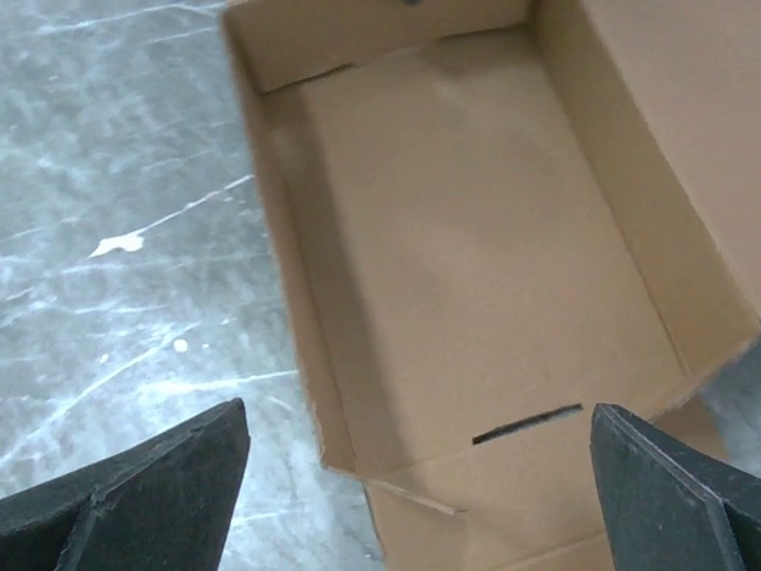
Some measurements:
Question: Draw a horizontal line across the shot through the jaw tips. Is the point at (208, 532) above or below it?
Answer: below

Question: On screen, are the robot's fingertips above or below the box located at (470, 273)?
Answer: below

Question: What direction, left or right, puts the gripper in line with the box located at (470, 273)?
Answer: right

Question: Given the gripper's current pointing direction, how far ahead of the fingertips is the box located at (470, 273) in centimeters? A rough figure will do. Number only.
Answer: 17

